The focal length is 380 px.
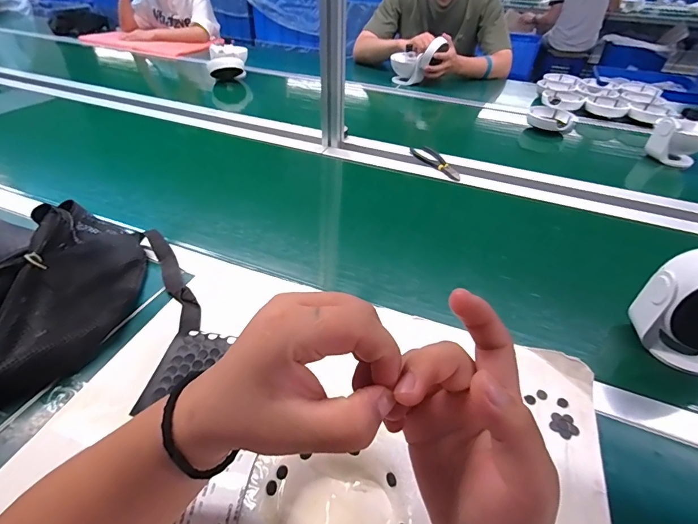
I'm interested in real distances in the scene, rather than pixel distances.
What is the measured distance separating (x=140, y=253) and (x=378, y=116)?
1170 mm

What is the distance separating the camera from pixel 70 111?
1037 millimetres

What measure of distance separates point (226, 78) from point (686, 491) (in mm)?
1423

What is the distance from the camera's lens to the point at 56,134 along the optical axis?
41.28 inches

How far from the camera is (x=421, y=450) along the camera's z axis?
0.211 meters

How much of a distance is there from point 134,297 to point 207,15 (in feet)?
5.599

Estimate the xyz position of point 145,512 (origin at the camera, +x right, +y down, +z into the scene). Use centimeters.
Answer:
(-10.6, 13.0, 20.0)

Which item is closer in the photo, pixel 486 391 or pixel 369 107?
pixel 486 391

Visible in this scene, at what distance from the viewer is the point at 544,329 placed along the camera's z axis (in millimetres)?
490

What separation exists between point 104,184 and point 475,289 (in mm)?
1178

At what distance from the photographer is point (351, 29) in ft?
7.608

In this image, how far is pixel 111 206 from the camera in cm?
122.7

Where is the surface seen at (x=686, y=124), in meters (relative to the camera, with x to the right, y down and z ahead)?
(0.766, -0.311, 0.872)

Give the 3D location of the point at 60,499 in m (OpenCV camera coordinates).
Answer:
(-0.164, 0.135, 0.218)

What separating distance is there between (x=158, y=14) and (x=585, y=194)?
1955 millimetres

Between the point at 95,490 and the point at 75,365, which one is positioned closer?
the point at 95,490

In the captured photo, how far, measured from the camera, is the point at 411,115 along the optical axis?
137.1cm

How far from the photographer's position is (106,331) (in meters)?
0.435

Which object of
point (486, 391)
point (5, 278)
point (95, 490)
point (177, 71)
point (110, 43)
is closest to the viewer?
point (486, 391)

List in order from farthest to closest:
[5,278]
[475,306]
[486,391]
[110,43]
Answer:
[110,43]
[5,278]
[475,306]
[486,391]

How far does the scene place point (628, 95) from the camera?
3.990 ft

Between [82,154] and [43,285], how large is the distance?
0.876 m

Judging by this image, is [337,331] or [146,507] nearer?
[337,331]
